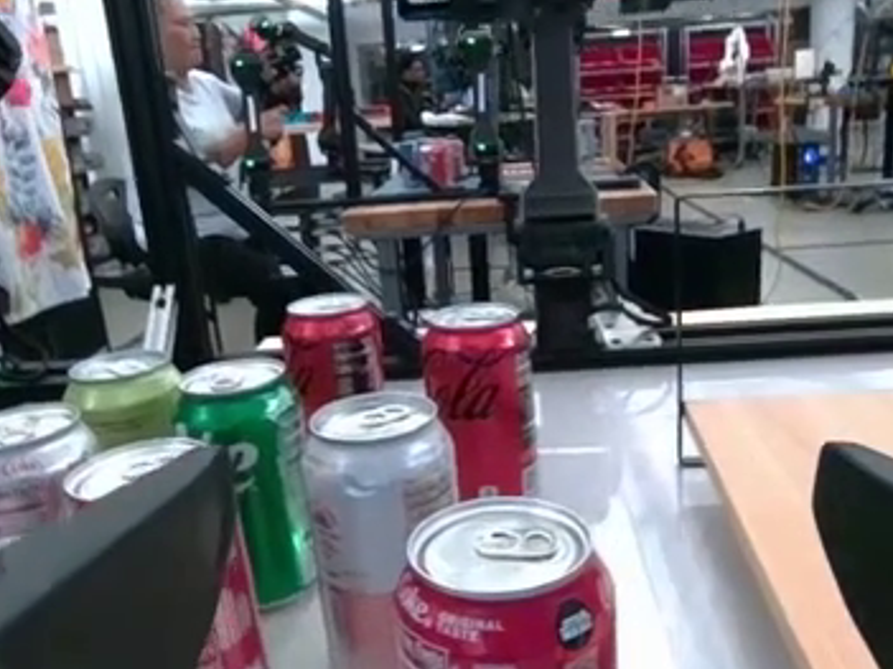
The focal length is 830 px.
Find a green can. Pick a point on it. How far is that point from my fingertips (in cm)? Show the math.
Where the fingertips would meet: at (535, 494), depth ≈ 10.9 cm
Green can: at (240, 403), depth ≈ 40.2 cm
Ahead = object depth - fingertip depth = 40.2 - 10.9 = 29.3 cm
Right of the fingertips ≈ -11.6 cm
Down from the fingertips ≈ 0.6 cm
Straight-line distance = √(ahead² + right² + down²) = √(29.3² + (-11.6)² + 0.6²) = 31.5 cm
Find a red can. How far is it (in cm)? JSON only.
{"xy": [477, 342], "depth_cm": 47.6}
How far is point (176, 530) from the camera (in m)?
0.09
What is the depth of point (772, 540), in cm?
37.5
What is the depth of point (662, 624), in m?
0.40
